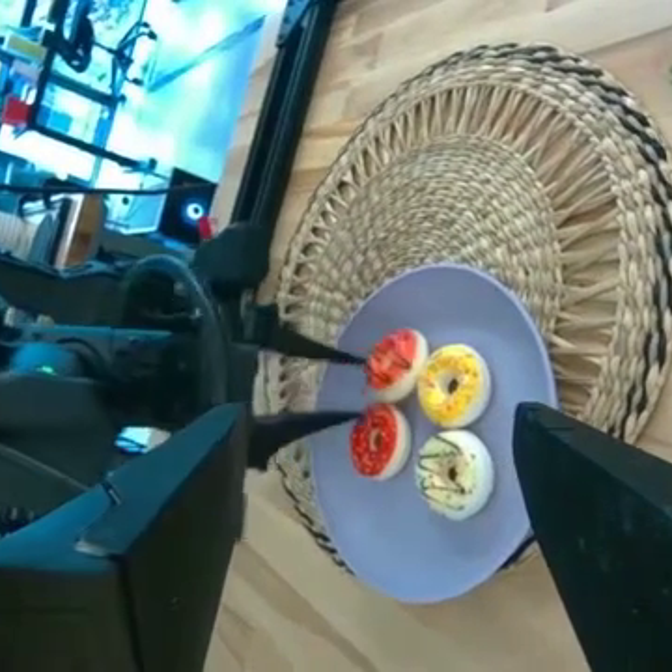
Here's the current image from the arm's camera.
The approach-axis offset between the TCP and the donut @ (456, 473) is 7.5 in.
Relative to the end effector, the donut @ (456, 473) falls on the right.
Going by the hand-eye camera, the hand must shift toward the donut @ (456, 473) down.
